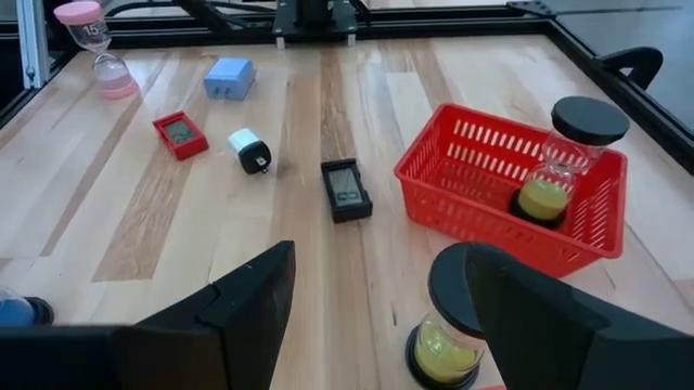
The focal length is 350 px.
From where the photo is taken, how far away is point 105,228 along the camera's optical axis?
11.89 inches

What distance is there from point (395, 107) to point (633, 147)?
25.7 centimetres

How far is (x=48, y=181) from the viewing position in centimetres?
34.0

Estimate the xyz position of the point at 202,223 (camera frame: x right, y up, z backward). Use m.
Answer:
(-0.126, -0.024, -0.304)

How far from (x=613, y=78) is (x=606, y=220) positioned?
29.2cm

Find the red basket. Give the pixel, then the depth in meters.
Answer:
(489, 172), 0.338 meters

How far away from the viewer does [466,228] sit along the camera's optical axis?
0.272 meters

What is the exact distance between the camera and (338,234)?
0.296 metres

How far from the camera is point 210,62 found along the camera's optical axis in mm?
503

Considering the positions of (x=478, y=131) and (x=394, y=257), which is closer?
(x=394, y=257)

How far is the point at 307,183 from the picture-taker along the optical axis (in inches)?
13.28

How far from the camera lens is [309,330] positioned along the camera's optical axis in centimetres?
24.1

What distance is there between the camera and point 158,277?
269mm

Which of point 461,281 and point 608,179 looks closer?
point 461,281

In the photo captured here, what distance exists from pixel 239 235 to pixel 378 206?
12.3 cm

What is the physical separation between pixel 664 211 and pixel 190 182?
43.4 centimetres

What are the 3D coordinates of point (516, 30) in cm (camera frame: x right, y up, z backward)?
(27.0, 26.4, -55.8)

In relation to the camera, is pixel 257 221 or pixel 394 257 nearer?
pixel 394 257
